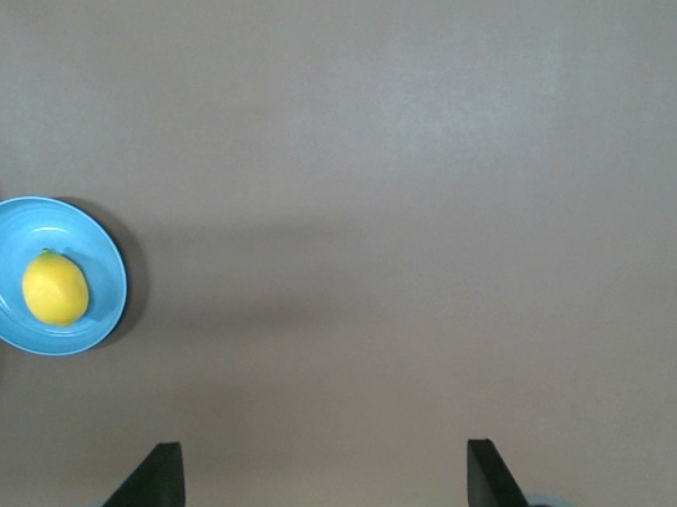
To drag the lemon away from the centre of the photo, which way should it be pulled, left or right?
left

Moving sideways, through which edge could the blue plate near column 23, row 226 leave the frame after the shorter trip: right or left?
left

